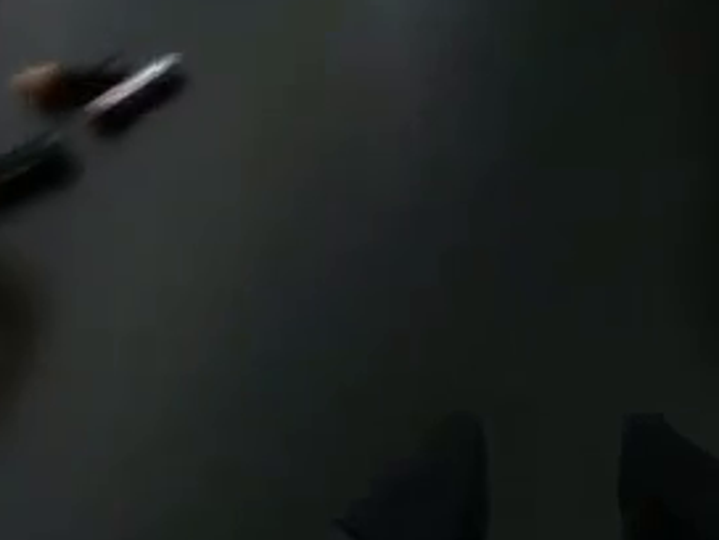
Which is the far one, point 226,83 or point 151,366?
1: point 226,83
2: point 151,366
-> 1
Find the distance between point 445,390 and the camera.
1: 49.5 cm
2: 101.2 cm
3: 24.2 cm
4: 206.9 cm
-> 3
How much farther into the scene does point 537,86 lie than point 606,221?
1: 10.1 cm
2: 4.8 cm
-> 2
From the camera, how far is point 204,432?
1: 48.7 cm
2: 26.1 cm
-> 2
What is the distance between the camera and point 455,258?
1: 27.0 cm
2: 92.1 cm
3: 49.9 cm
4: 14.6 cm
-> 1
